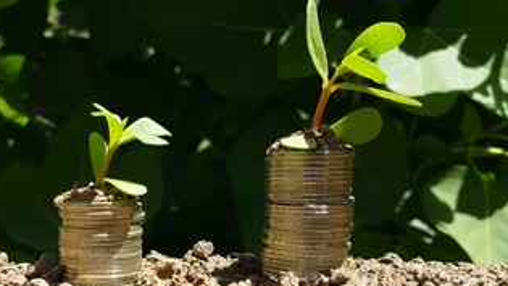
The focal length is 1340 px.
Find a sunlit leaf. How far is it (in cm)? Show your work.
Position in the image: (378, 92)
Edges: (336, 84), (420, 104)
Size in pixels = √((420 − 336)² + (104 − 84)²) = 86 px
Physical size ≈ 2.4 cm
Depth = focal length × physical size / size in pixels = 1340 × 2.4 / 86 = 37.4 cm
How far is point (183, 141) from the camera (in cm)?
62.8
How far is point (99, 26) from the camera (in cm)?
61.9
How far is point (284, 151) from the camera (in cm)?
38.6
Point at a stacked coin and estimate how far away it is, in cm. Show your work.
Position in the image: (307, 210)
Edges: (299, 275), (316, 151)
Size in pixels = √((316 − 299)² + (275 − 151)²) = 125 px
Physical size ≈ 3.6 cm
Depth = focal length × physical size / size in pixels = 1340 × 3.6 / 125 = 38.6 cm
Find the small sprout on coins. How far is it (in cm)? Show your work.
Position in the image: (118, 141)
Edges: (100, 186), (142, 117)
Size in pixels = √((142 − 100)² + (186 − 117)²) = 81 px
Physical size ≈ 2.3 cm
Depth = focal length × physical size / size in pixels = 1340 × 2.3 / 81 = 38.0 cm
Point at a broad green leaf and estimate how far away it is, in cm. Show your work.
Position in the image: (431, 65)
Edges: (378, 63), (491, 67)
Size in pixels = √((491 − 378)² + (67 − 63)²) = 113 px
Physical size ≈ 4.2 cm
Depth = focal length × physical size / size in pixels = 1340 × 4.2 / 113 = 49.8 cm
